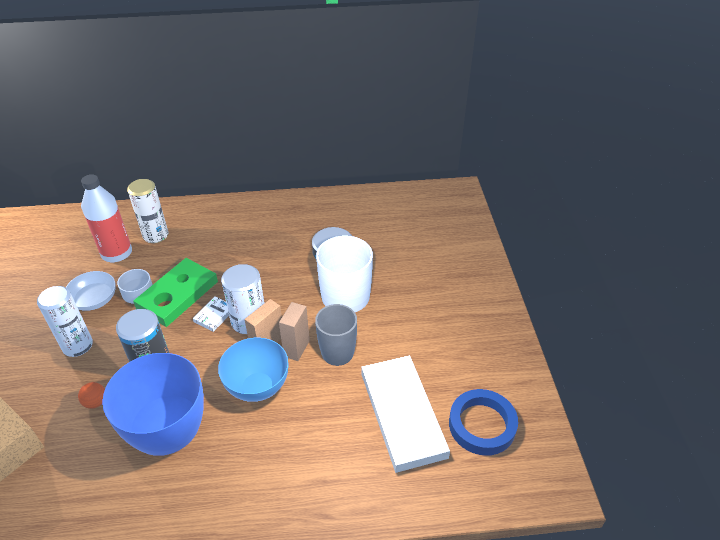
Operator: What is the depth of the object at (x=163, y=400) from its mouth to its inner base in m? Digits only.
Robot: 0.094
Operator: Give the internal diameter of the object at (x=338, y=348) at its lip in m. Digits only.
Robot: 0.064
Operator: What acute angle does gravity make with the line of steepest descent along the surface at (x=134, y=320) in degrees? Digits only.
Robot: 90
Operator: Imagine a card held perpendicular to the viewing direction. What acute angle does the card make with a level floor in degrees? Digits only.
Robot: 45
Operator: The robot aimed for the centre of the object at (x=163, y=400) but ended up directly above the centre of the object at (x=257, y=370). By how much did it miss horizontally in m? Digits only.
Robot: 0.160
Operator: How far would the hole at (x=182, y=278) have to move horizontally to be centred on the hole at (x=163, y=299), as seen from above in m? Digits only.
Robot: 0.061
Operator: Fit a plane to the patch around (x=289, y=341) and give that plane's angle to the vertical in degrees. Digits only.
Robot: 0
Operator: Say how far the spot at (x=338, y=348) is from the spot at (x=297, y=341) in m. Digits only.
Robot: 0.074
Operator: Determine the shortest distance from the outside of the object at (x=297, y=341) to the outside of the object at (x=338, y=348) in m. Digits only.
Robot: 0.022
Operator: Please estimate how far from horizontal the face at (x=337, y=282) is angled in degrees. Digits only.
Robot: 89
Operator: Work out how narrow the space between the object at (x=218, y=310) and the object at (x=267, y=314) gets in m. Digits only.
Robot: 0.083
